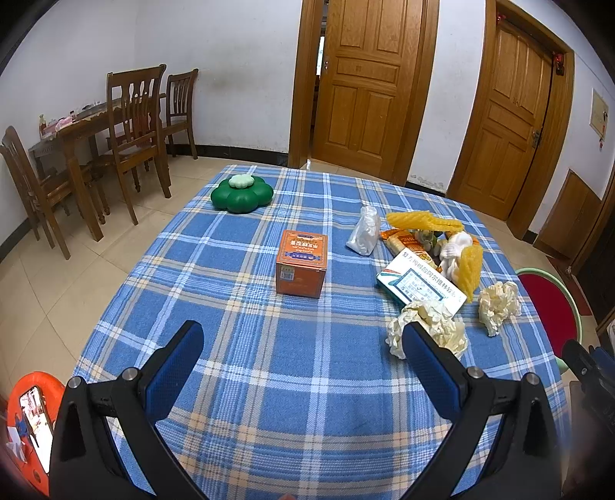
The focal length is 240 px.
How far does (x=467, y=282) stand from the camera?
7.94 inches

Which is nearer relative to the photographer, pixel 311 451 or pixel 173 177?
pixel 311 451

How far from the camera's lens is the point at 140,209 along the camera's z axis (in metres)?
1.342

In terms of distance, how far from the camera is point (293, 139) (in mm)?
1766

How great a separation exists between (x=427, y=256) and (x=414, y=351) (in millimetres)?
200

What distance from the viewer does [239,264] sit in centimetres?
25.5

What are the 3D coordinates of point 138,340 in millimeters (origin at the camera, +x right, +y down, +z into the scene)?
(-154, 80, 168)

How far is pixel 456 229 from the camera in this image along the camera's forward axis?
0.254m

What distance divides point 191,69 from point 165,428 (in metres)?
2.459

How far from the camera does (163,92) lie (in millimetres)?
1655

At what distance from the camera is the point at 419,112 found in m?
1.313

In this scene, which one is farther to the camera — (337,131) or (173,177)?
(337,131)

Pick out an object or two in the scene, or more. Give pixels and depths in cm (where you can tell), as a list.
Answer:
- orange box (302, 262): 20.4 cm
- dining table (84, 125)
- green flower-shaped container (242, 194): 32.3 cm
- clear plastic bag (364, 231)
- blue plaid tablecloth (292, 369): 17.3 cm

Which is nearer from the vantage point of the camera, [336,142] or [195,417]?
[195,417]

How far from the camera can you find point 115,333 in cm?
16.7

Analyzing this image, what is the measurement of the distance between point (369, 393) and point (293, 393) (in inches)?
2.38

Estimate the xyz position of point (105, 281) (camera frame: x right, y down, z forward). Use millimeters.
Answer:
(-997, 136, 866)

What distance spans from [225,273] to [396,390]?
202 mm
